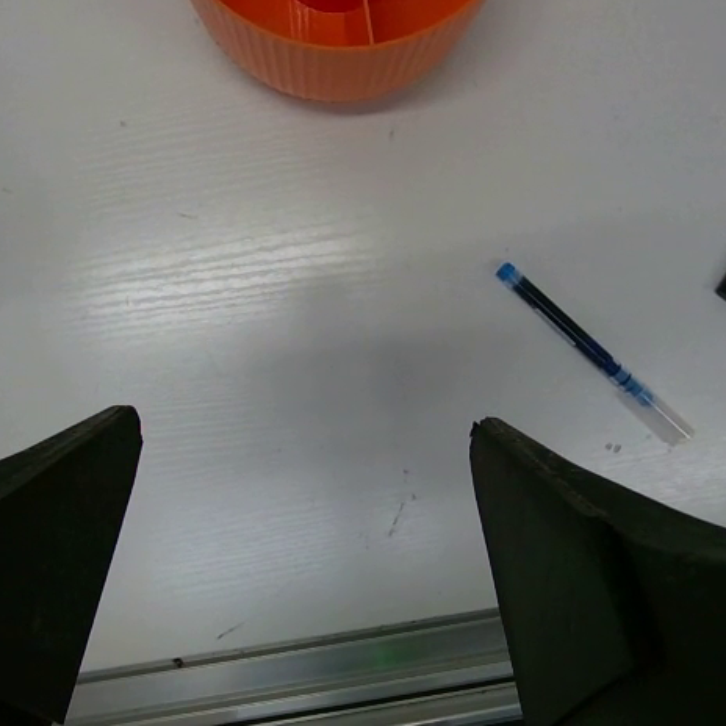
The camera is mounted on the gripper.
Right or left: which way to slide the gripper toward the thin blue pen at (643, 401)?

Right.

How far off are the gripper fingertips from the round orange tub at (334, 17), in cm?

22.8 cm.

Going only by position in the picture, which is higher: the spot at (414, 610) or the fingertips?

The fingertips.

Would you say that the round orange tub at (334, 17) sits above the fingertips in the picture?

Yes.

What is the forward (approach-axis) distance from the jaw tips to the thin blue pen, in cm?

11.6 cm.

